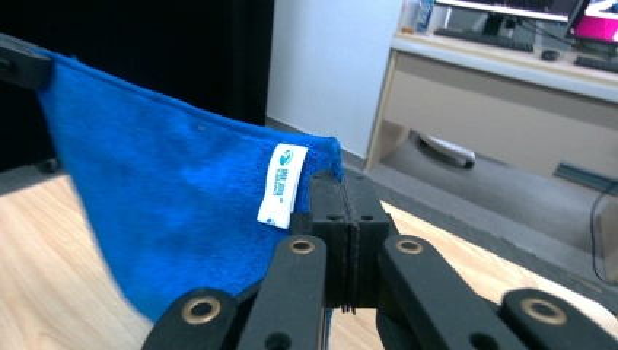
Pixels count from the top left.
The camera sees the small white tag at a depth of 137 mm.
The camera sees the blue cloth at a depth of 177 mm.
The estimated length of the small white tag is 36 mm.
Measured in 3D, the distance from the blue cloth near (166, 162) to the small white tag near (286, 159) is 81 mm.
